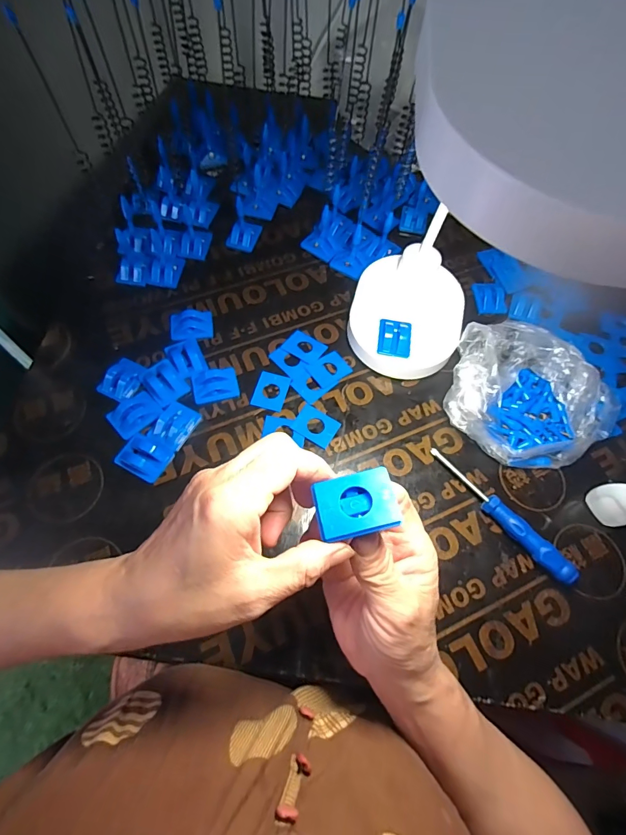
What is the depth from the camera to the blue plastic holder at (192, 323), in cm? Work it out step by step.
Edges: (170, 325), (213, 325)
Physical span parallel to the image plane ~ 4.6 cm
Apparent span = 213 - 170 = 43 px
Focal length ~ 400 px
Depth = focal length * physical span / apparent span = 400 * 4.6 / 43 = 42.8 cm
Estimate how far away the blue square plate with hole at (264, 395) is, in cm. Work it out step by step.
Edges: (277, 374), (265, 410)
Physical span parallel to the image plane ~ 3.9 cm
Apparent span = sqrt((277 - 265)**2 + (410 - 374)**2) = 38 px
Depth = focal length * physical span / apparent span = 400 * 3.9 / 38 = 41.1 cm
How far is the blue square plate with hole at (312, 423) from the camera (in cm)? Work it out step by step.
Edges: (295, 418), (332, 440)
Physical span parallel to the image plane ~ 4.3 cm
Apparent span = sqrt((332 - 295)**2 + (440 - 418)**2) = 43 px
Depth = focal length * physical span / apparent span = 400 * 4.3 / 43 = 40.0 cm
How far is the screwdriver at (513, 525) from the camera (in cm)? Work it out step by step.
Edges: (431, 450), (575, 582)
Physical span parallel to the image plane ~ 17.6 cm
Apparent span = sqrt((575 - 431)**2 + (582 - 450)**2) = 195 px
Depth = focal length * physical span / apparent span = 400 * 17.6 / 195 = 36.1 cm
